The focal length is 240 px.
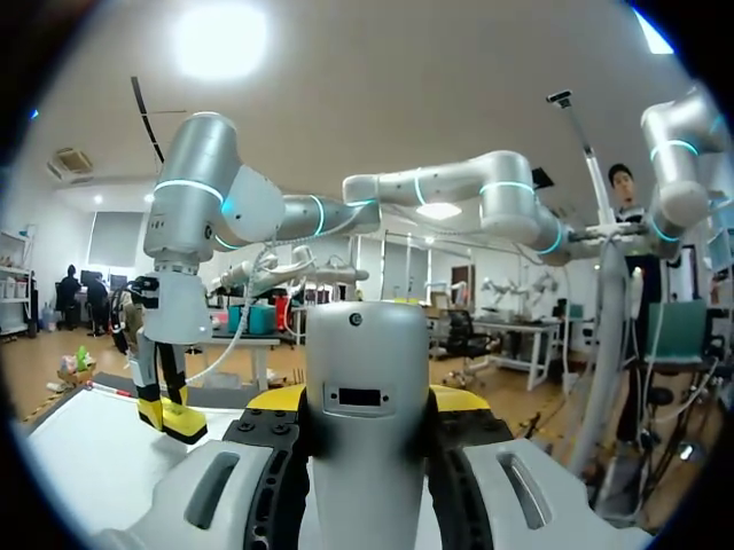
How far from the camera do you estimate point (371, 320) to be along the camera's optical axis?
0.076 metres

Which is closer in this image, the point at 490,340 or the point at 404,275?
the point at 490,340

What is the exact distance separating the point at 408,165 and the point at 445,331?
234.7 cm

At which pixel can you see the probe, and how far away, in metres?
(365,391), 0.074 metres

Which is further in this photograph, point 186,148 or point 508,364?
point 508,364

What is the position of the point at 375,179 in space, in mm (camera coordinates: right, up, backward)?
(7, 273, -594)

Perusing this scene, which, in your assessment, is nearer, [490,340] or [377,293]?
[490,340]

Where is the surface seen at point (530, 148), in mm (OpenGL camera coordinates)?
(1690, 1454, -1899)

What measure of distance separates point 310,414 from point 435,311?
13.593 ft

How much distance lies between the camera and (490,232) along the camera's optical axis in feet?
1.460

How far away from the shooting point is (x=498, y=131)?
5.893ft

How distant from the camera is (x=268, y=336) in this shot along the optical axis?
49.76 inches

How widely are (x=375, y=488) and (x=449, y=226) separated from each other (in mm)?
4761

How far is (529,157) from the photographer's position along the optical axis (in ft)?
6.752

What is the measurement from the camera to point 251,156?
97.30 inches

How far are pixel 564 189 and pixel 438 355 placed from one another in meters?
3.351

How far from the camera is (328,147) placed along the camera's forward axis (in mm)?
2424

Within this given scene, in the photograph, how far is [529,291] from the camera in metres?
2.670
